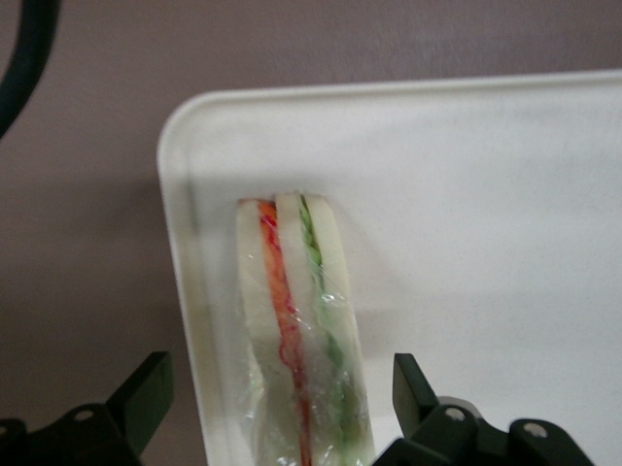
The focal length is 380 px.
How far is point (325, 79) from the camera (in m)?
0.186
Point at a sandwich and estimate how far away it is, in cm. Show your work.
Location: (301, 329)
Edge pixels: (249, 340), (357, 325)
Apparent span = √((357 - 249)² + (340 - 325)²) = 109 px
Physical span ≈ 4.6 cm
Depth = focal length · physical span / apparent span = 380 · 4.6 / 109 = 16.0 cm
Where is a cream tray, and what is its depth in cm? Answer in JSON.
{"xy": [466, 194], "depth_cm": 20.0}
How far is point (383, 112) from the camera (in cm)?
18.9
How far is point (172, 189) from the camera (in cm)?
19.9
